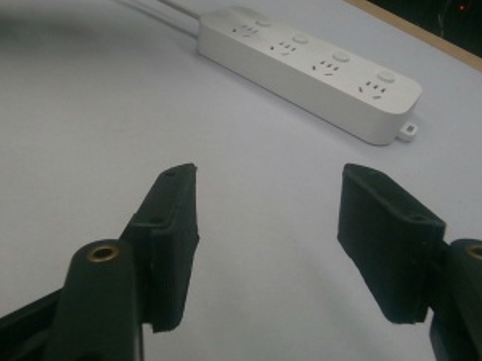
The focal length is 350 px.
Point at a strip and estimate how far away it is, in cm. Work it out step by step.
Location: (307, 61)
Endpoints: (199, 28), (407, 118)
Span in pixels = √((407 − 199)² + (118 − 28)²) = 227 px
Real span ≈ 19.3 cm
Depth = focal length × real span ÷ span in pixels = 350 × 19.3 ÷ 227 = 29.8 cm
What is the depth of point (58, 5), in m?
0.368
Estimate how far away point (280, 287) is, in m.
0.174
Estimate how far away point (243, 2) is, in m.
0.446
